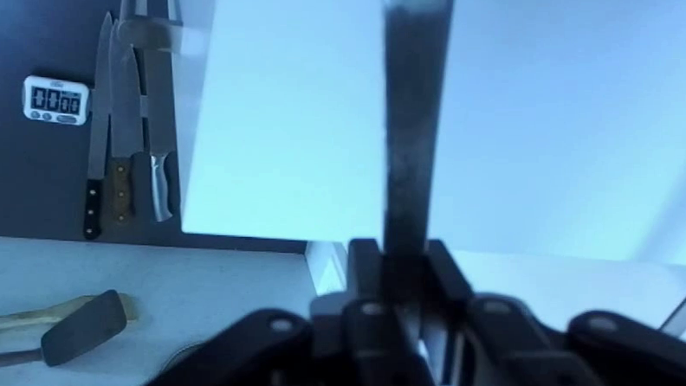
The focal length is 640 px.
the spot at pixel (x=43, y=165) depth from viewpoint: 92 centimeters.
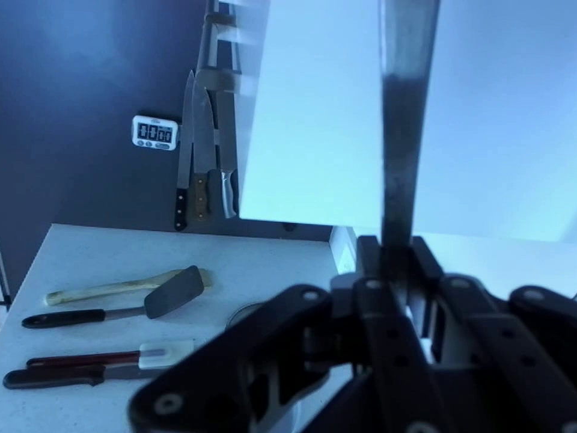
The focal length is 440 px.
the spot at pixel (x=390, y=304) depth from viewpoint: 12 centimeters.
